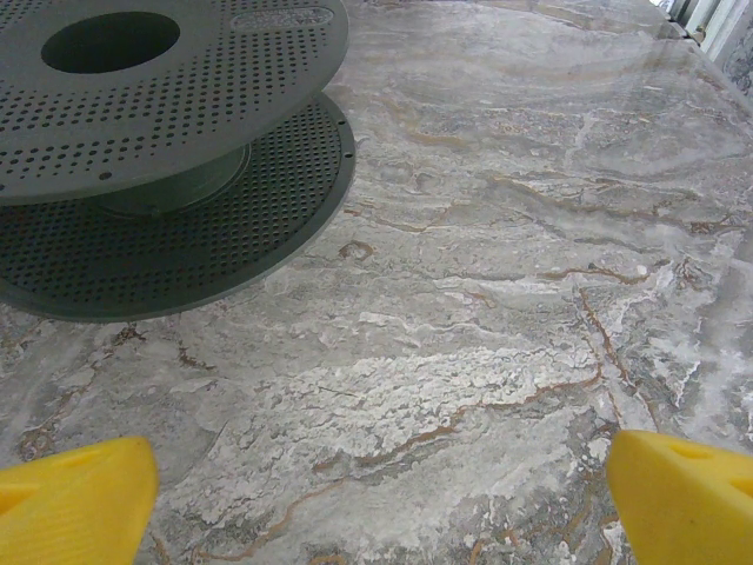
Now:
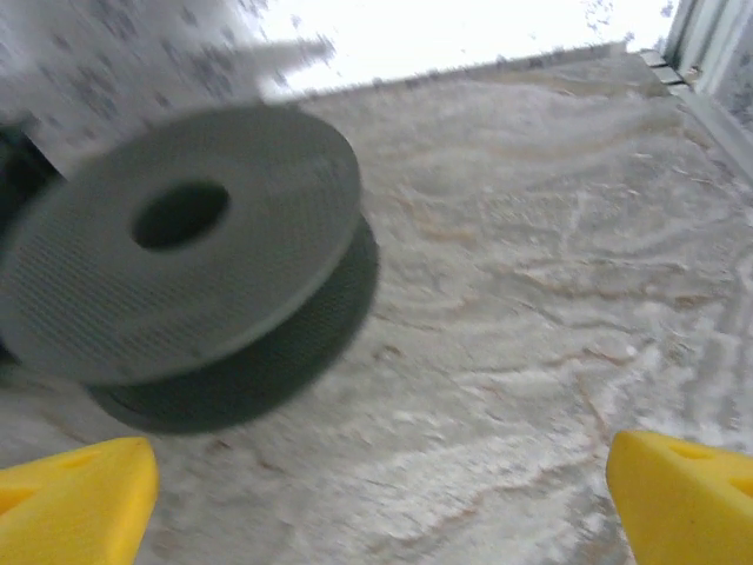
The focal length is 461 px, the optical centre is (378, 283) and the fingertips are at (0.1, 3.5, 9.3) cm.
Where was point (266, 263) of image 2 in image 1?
[217, 93]
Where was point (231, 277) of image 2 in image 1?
[167, 104]
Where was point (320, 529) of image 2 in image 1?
[252, 439]
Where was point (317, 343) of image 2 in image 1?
[274, 228]
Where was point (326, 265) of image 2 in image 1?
[296, 102]
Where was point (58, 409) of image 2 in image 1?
out of view
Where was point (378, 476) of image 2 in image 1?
[333, 382]
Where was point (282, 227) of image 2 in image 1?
[245, 61]
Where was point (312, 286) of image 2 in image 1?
[275, 121]
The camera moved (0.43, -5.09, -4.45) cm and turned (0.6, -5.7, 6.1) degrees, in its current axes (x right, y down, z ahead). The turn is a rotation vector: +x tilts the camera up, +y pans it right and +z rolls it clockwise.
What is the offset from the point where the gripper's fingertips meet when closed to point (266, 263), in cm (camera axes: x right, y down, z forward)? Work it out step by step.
In image 1: (217, 93)
Lens distortion: small
Without the rotation = (217, 93) rotated by (-0.6, 5.7, -6.1) degrees = (249, 119)
Parallax in y = 119 − 263 = -144 px
Pixels from centre = 119 − 283 = -164 px
Depth = (focal length × move down − pixels from centre × move ahead) / parallax = (461 × (-5.09) − (-164) × (-4.45)) / (-144) = (-2346.49 − 729.8) / (-144) = -3076.29 / (-144) = 21.4 cm
Right of the camera = (x − centre x) × depth / focal length = (266 − 378) × 21.4 / 461 = -5.2 cm
Down from the camera = (y − centre y) × depth / focal length = (263 − 283) × 21.4 / 461 = -0.9 cm
From the fingertips = (right, down, depth) − fingertips = (-5.2, -0.9, 21.4) − (0.1, 3.5, 9.3) = (-5.3, -4.4, 12.1) cm
Would the fingertips close on that exact spot? no
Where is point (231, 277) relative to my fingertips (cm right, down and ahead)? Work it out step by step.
In image 1: (167, 104)
Lens distortion: small
Without the rotation = (167, 104) rotated by (-0.6, 5.7, -6.1) degrees = (204, 137)
Parallax in y = 137 − 277 = -140 px
Pixels from centre = 137 − 283 = -146 px
Depth = (focal length × move down − pixels from centre × move ahead) / parallax = (461 × (-5.09) − (-146) × (-4.45)) / (-140) = (-2346.49 − 649.7) / (-140) = -2996.19 / (-140) = 21.4 cm
Right of the camera = (x − centre x) × depth / focal length = (231 − 378) × 21.4 / 461 = -6.8 cm
Down from the camera = (y − centre y) × depth / focal length = (277 − 283) × 21.4 / 461 = -0.3 cm
From the fingertips = (right, down, depth) − fingertips = (-6.8, -0.3, 21.4) − (0.1, 3.5, 9.3) = (-6.9, -3.8, 12.1) cm
Would the fingertips close on that exact spot? no
